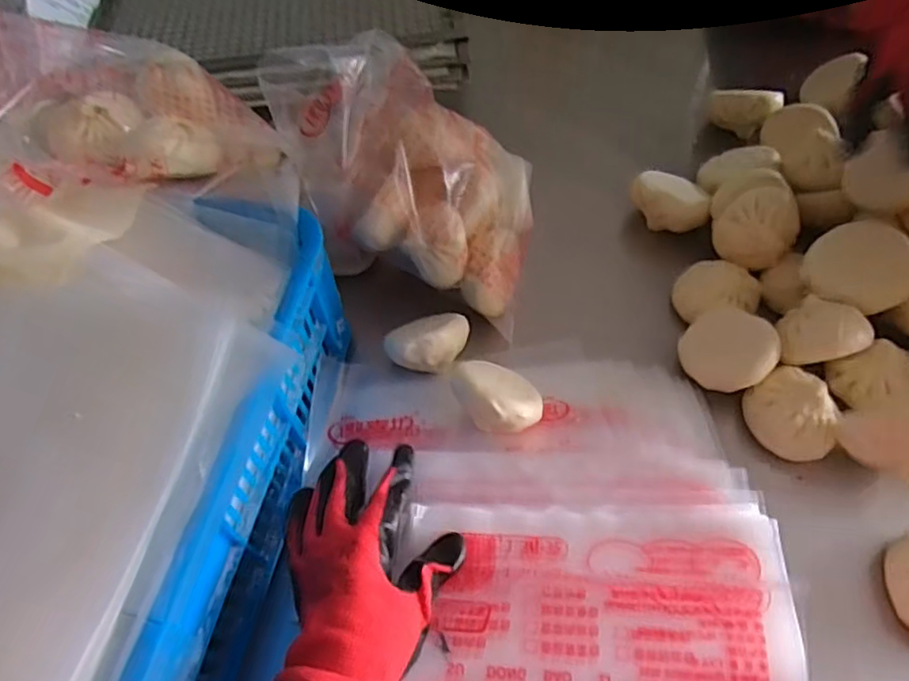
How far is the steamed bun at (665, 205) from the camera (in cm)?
64.4
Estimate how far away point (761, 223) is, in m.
0.57
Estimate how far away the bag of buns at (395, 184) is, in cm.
58.4
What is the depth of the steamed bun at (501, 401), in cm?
51.9
